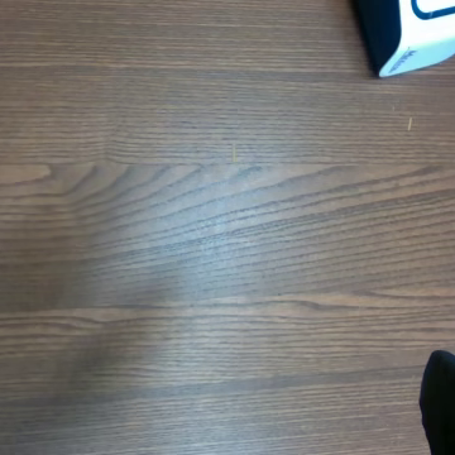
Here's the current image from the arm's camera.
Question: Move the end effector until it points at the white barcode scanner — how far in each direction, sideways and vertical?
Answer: Right 18.6 centimeters; up 7.1 centimeters

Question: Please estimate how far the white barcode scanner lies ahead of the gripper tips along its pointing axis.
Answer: 31.6 centimeters

